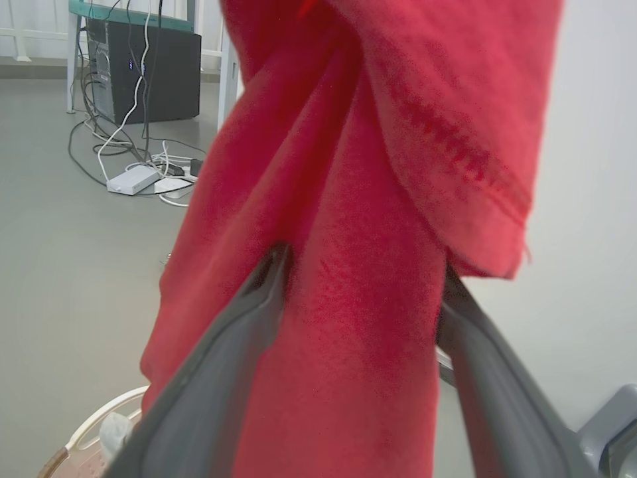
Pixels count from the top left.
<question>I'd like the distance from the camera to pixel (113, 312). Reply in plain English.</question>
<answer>The distance from the camera to pixel (113, 312) is 755mm.</answer>
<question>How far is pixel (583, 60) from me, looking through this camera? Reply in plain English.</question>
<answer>The depth of pixel (583, 60) is 390mm.</answer>
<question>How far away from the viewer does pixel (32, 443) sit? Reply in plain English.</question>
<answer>Looking through the camera, pixel (32, 443) is about 515mm away.</answer>
